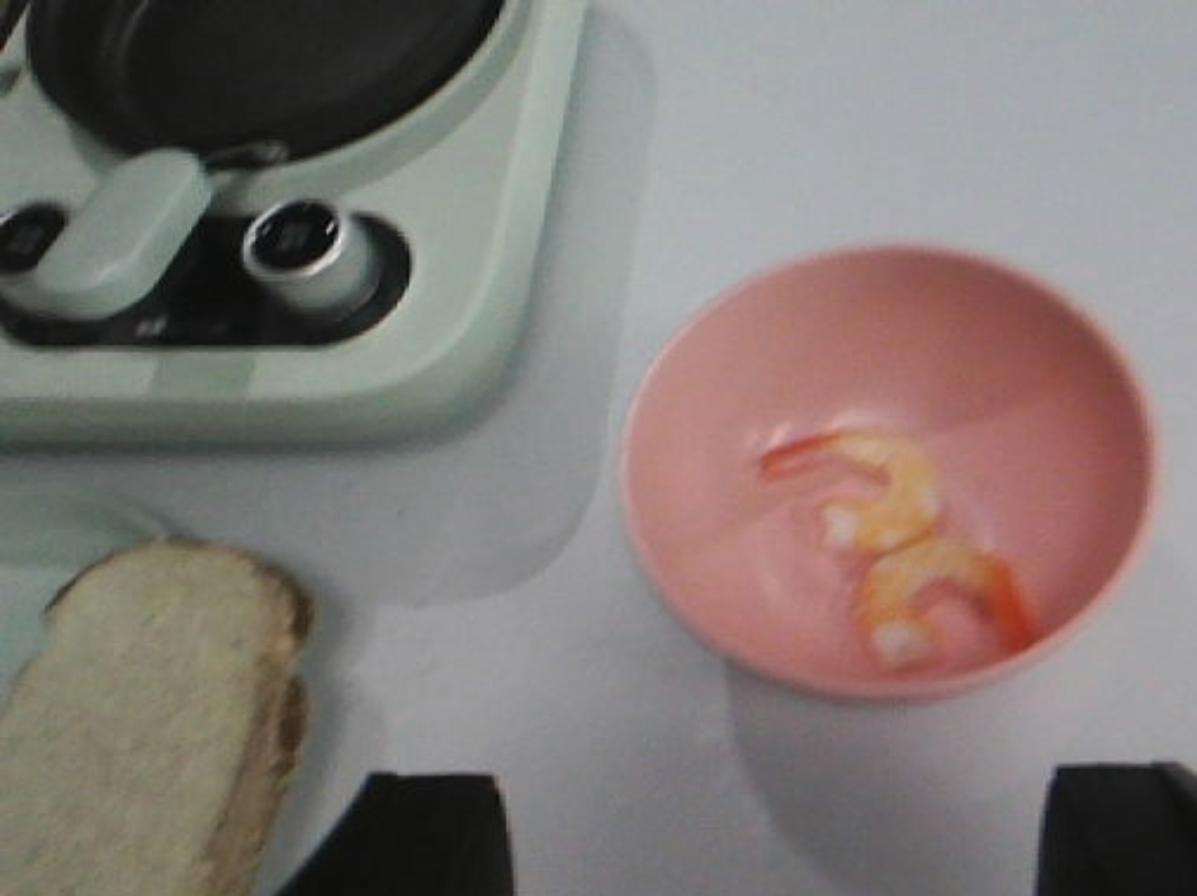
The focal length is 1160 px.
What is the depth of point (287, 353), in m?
0.333
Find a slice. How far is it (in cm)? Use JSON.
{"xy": [154, 719], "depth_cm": 32.7}
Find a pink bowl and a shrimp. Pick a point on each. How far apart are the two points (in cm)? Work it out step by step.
Pink bowl: pixel (942, 348), depth ≈ 33.2 cm
Shrimp: pixel (876, 526), depth ≈ 33.3 cm
Difference in the image plane ≈ 5.4 cm
Depth difference = 33.3 − 33.2 = 0.1 cm
Total distance = √(difference in the image plane² + depth difference²) = √(5.4² + 0.1²) = 5.4 cm
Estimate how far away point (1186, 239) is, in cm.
37.5
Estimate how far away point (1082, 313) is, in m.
0.300
